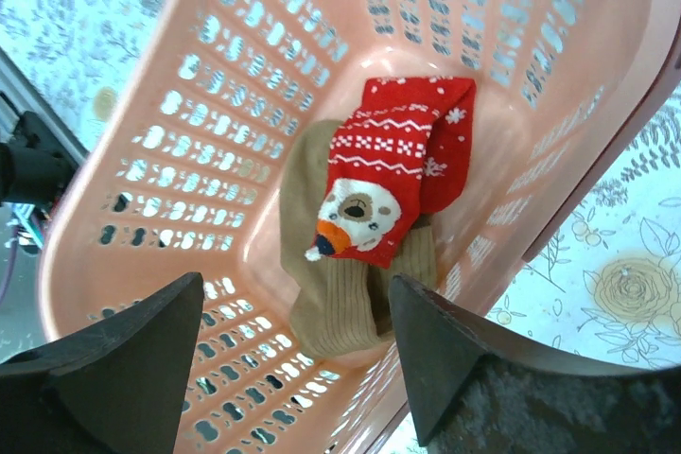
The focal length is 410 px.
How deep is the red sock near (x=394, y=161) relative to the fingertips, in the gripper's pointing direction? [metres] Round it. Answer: Around 0.13 m
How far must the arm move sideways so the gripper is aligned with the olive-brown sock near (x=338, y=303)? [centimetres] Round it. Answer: 3 cm right
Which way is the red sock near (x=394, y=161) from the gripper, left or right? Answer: Right
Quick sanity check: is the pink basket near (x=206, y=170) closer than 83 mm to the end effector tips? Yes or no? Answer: No
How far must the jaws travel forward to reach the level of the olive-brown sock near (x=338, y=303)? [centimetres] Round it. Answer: Around 7 cm
